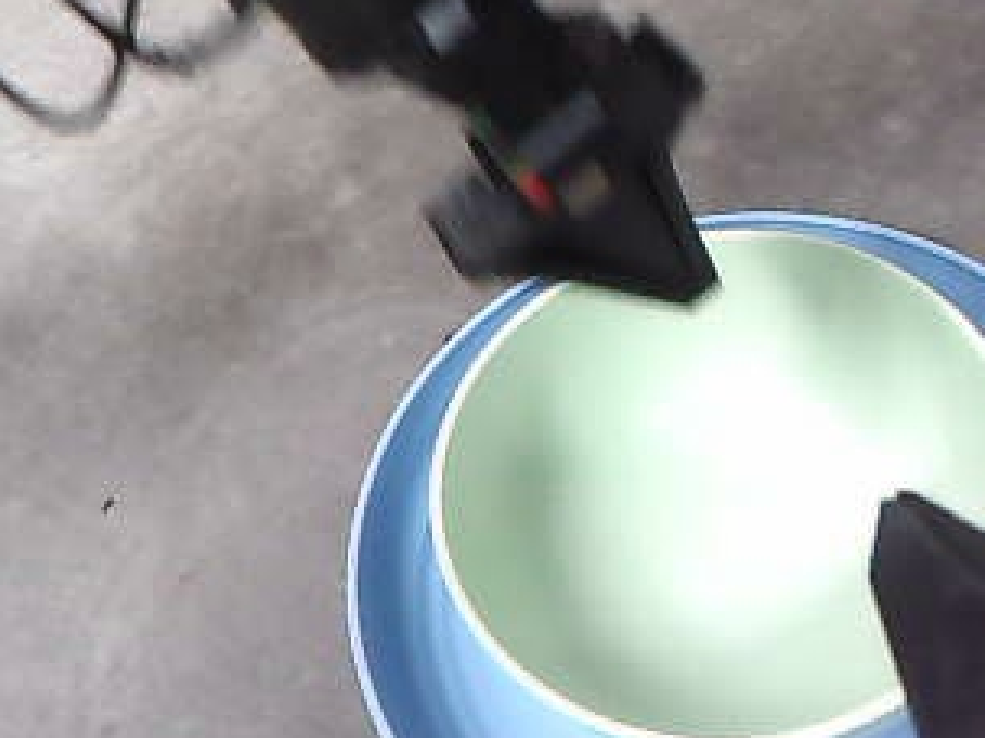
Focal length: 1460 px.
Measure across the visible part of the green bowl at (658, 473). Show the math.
Actual size ~ 13.3 cm
Edge pixels: (557, 705), (890, 267)
Size in the image = sqrt((890 - 557)**2 + (705 - 267)**2) = 550 px
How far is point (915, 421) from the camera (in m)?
0.36
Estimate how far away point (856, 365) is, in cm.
37.7
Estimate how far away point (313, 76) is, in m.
0.57
